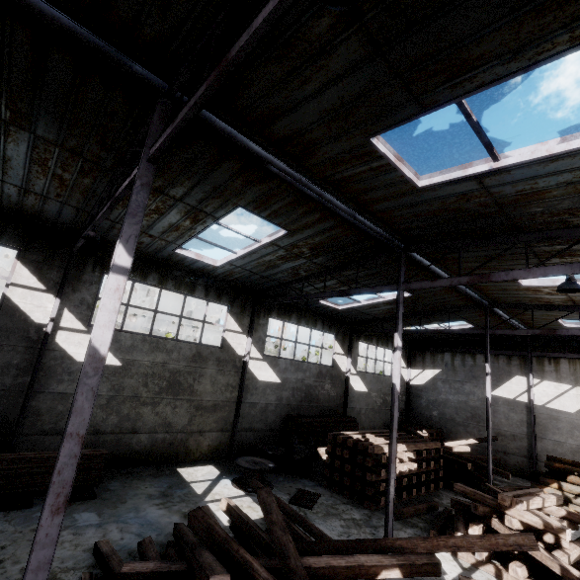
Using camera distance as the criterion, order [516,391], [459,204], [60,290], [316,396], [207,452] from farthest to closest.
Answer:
[516,391], [316,396], [207,452], [60,290], [459,204]

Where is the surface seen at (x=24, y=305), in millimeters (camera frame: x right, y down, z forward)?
(-8566, 505, 9946)

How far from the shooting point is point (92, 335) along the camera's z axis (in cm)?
430

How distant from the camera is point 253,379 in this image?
615 inches

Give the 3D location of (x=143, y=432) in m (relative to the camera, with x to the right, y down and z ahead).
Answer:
(-5.64, 5.47, 12.01)

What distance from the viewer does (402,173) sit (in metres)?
6.54

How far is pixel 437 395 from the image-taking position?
2364 cm

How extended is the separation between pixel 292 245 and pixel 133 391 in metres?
8.19

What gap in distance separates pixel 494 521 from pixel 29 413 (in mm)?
13990

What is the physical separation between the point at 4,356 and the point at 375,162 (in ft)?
39.1

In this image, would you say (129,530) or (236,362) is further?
(236,362)

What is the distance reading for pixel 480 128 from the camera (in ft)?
17.0

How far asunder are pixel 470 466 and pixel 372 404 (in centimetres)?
780

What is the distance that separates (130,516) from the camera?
8.25m

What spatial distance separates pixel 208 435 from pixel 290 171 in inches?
463

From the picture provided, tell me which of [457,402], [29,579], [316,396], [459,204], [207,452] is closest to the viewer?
[29,579]

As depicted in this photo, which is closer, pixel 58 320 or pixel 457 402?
pixel 58 320

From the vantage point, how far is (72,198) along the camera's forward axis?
8896 mm

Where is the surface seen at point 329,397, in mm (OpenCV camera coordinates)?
(2370, 6513, 19206)

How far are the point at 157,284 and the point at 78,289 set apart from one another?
278cm

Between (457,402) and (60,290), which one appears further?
(457,402)

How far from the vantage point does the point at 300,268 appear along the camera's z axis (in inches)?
506

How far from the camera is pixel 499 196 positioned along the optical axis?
6739mm
